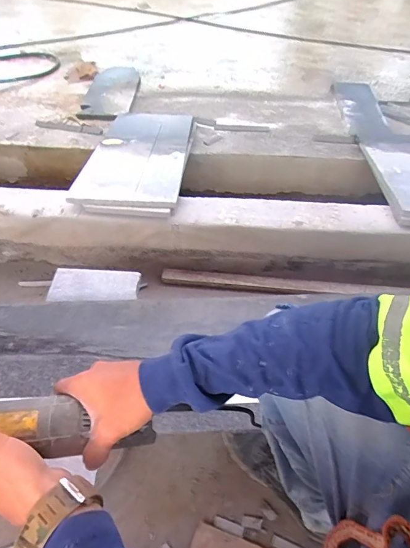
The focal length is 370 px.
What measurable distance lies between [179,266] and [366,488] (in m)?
0.814

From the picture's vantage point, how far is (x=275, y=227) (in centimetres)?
97.8

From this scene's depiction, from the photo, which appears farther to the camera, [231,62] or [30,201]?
[231,62]

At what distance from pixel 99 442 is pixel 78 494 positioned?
49mm

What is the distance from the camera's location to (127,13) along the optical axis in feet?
7.021

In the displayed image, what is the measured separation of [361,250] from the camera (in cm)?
102.5

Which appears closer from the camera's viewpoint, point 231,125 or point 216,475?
point 216,475

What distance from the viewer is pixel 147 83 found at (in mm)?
1594

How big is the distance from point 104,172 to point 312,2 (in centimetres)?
204.2

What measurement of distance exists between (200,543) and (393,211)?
2.956 feet

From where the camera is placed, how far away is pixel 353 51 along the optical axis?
1755mm

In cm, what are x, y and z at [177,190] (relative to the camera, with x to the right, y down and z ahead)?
(-7.7, -23.6, 103.8)

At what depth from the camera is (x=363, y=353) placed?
32.7 cm

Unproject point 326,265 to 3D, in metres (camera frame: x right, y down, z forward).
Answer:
(0.357, -0.026, 1.085)

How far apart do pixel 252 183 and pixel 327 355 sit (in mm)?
1091

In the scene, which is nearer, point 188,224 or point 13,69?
point 188,224

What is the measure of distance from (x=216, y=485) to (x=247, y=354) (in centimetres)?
55.1

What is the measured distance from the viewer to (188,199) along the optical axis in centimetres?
103.2

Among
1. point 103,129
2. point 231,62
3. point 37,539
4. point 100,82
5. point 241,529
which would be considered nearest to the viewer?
point 37,539

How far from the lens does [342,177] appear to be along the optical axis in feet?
4.209

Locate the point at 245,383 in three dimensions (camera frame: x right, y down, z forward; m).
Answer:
(0.038, 0.104, 0.350)

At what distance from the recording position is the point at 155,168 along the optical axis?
106.7cm

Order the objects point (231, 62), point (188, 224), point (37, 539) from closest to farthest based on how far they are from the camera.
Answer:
point (37, 539) < point (188, 224) < point (231, 62)
